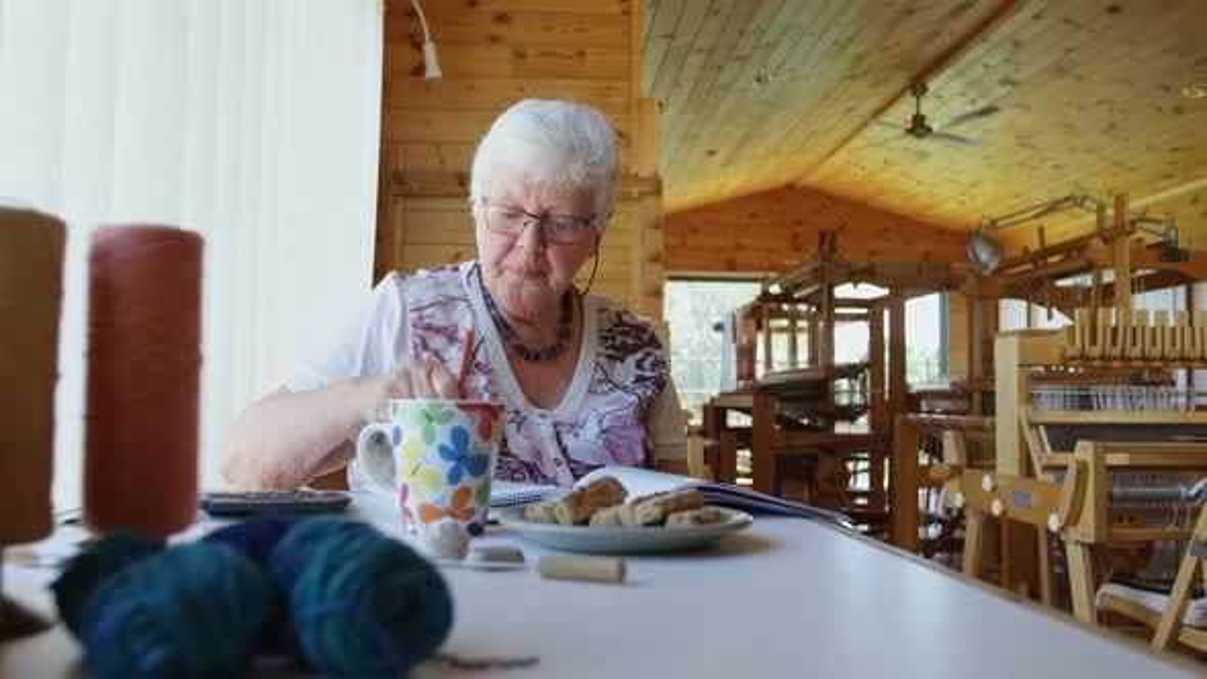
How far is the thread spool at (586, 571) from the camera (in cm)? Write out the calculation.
Edges: (536, 567), (626, 571)
Physical size ≈ 4.8 cm
Size in the image = √((626 - 536)² + (571 - 567)²) = 90 px
Focal length ≈ 1030 px
Distance from the camera = focal length × physical size / size in the image = 1030 × 4.8 / 90 = 54.9 cm
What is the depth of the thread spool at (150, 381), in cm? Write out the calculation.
Edges: (148, 224), (140, 531)
Physical size ≈ 12.8 cm
Size in the image = √((148 - 140)² + (531 - 224)²) = 307 px
Distance from the camera = focal length × physical size / size in the image = 1030 × 12.8 / 307 = 42.9 cm
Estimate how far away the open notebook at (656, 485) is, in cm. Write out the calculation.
Edges: (492, 496), (848, 514)
Physical size ≈ 31.9 cm
Size in the image = √((848 - 492)² + (514 - 496)²) = 356 px
Distance from the camera = focal length × physical size / size in the image = 1030 × 31.9 / 356 = 92.3 cm
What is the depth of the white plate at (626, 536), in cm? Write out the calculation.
Edges: (502, 525), (752, 523)
Physical size ≈ 15.9 cm
Size in the image = √((752 - 502)² + (525 - 523)²) = 250 px
Distance from the camera = focal length × physical size / size in the image = 1030 × 15.9 / 250 = 65.5 cm
